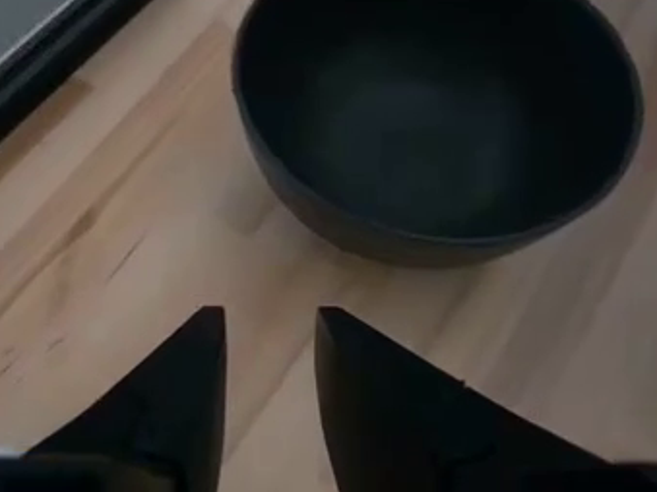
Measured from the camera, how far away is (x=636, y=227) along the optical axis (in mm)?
309

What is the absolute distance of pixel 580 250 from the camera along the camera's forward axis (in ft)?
0.984

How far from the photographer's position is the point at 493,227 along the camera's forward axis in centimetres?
27.7

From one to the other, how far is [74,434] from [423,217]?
0.773ft

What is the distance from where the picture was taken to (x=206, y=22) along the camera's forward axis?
1.107ft

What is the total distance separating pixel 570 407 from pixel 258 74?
0.596ft

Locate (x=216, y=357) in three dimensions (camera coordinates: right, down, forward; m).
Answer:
(-0.015, 0.015, 0.084)

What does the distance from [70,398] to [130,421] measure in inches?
7.87

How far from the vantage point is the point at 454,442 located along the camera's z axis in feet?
0.213

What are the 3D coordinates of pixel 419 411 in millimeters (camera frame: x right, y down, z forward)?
(9, 18, 71)

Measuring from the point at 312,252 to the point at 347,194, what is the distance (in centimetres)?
3.0

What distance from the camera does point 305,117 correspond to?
0.283m

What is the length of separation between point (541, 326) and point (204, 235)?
149 mm

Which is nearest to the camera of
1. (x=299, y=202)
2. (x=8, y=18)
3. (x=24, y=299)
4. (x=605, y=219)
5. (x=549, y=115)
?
(x=299, y=202)

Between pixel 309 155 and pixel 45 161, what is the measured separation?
0.127m

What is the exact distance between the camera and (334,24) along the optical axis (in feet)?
0.926

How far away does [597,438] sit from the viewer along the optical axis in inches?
10.32

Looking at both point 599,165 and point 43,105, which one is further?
point 43,105

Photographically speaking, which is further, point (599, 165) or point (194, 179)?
point (194, 179)

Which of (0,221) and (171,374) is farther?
(0,221)

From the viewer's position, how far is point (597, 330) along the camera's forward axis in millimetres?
283

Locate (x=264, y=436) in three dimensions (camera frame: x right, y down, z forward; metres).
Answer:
(-0.026, 0.074, 0.244)

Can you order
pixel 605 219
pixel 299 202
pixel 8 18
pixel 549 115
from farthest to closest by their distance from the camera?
1. pixel 8 18
2. pixel 605 219
3. pixel 549 115
4. pixel 299 202
